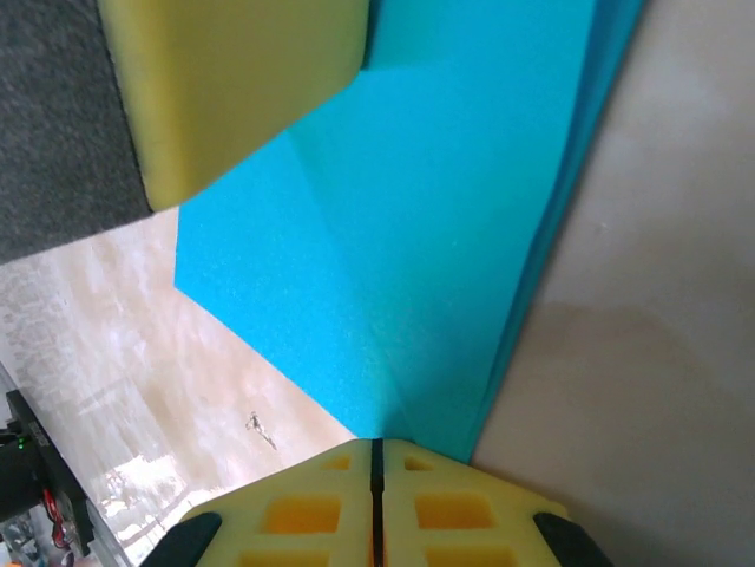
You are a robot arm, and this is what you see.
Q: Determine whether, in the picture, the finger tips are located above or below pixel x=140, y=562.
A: above
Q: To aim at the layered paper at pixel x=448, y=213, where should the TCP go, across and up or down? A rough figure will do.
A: 0 inches right, 2 inches up
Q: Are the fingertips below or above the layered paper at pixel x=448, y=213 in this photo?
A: below
